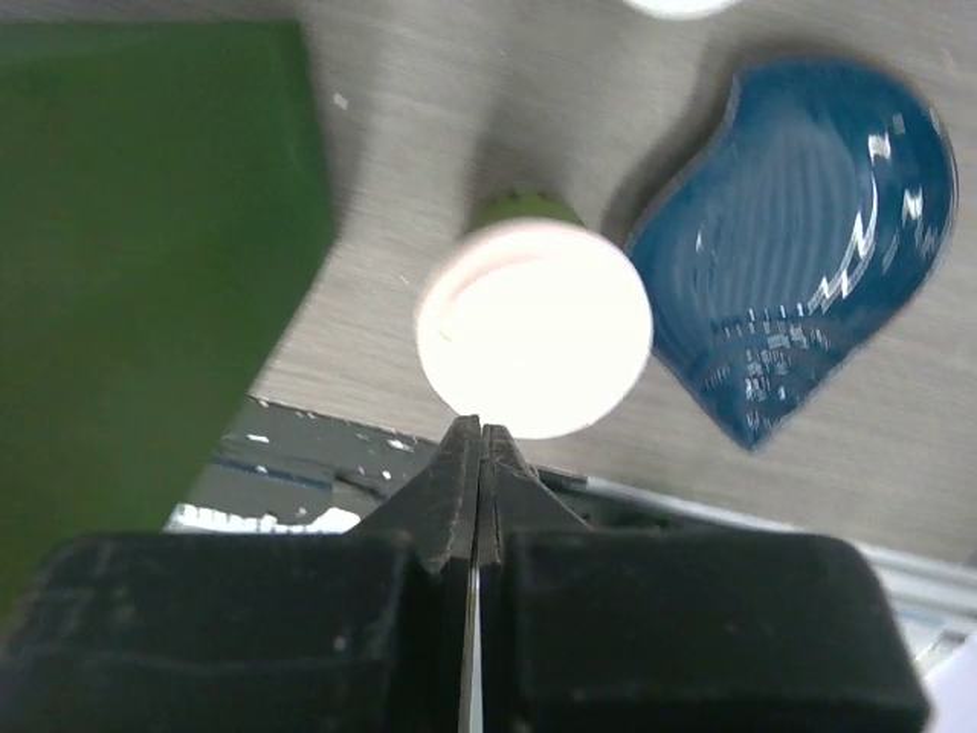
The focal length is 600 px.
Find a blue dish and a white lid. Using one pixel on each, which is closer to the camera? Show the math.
Blue dish: at (805, 225), depth ≈ 31.2 cm
White lid: at (535, 321), depth ≈ 22.2 cm
Compare the depths: 22.2 < 31.2
Closer to the camera: white lid
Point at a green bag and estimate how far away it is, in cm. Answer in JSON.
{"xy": [168, 228], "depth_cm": 16.5}
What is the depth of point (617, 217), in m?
0.322
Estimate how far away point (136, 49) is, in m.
0.154
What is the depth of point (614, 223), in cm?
32.3
